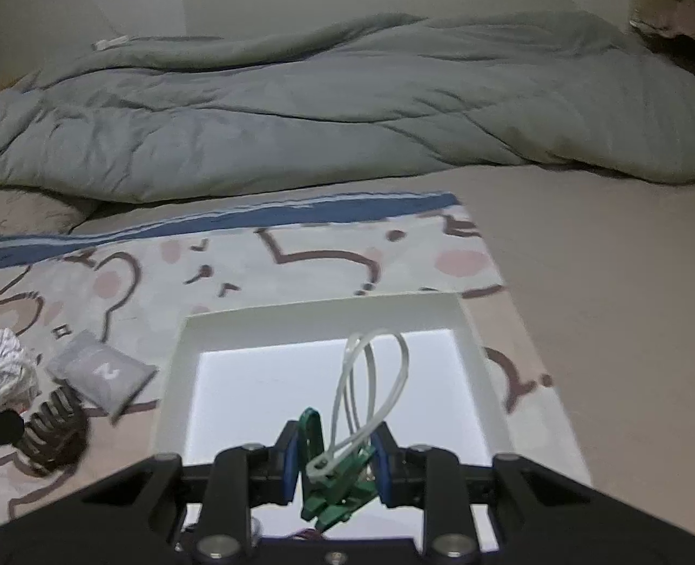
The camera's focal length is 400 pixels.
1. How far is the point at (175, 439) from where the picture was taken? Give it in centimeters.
30.3 centimeters.
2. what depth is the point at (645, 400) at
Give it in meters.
0.324 meters.
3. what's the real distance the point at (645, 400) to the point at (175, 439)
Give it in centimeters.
46.6 centimeters.
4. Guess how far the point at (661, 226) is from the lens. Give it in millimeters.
563 millimeters.
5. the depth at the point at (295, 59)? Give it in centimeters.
86.0 centimeters.
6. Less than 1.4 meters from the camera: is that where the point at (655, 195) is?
Yes.
